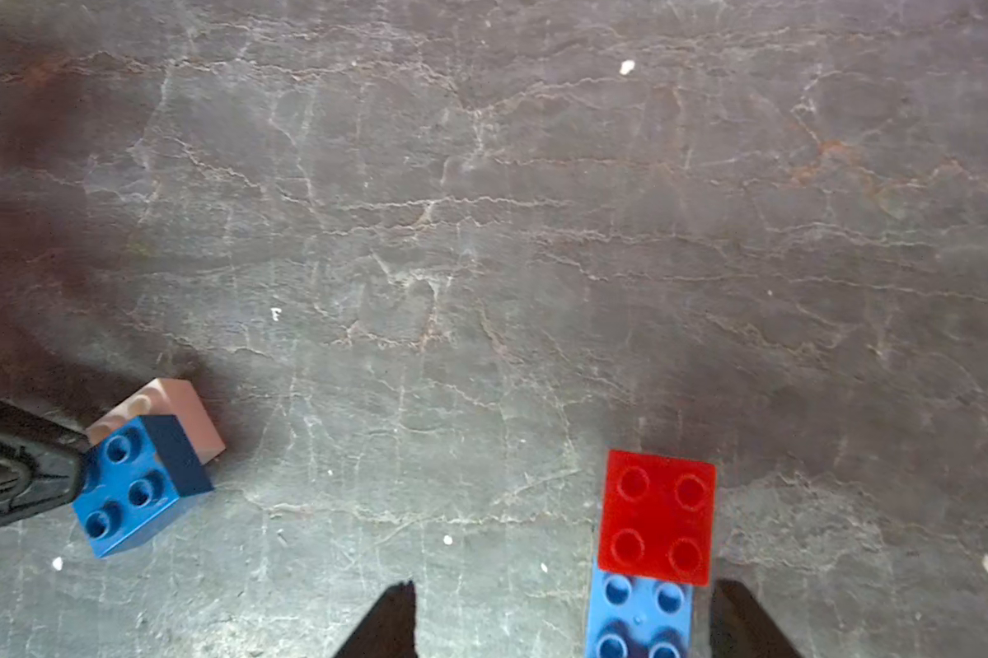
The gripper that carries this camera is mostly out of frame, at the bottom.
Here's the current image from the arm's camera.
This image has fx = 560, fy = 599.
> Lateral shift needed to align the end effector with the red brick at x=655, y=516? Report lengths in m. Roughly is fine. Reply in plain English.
The side-to-side move that centers the gripper on the red brick at x=655, y=516 is 0.03 meters right.
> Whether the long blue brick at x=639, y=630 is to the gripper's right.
Yes
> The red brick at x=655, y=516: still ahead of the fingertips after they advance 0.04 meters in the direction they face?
Yes
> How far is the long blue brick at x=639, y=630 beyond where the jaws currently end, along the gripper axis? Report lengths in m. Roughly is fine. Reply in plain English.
Ignoring sideways offset, the long blue brick at x=639, y=630 is ahead of the fingertips along the approach axis by 0.05 meters.
